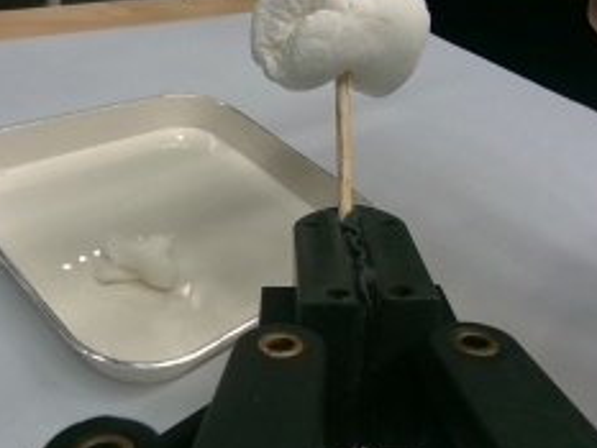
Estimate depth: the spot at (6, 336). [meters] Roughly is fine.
Maybe 0.19 meters.
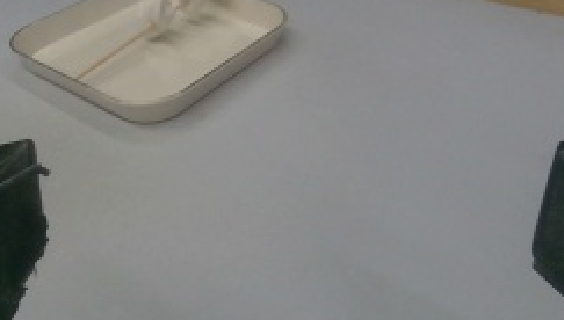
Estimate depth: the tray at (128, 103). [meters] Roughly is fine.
Maybe 0.27 meters.
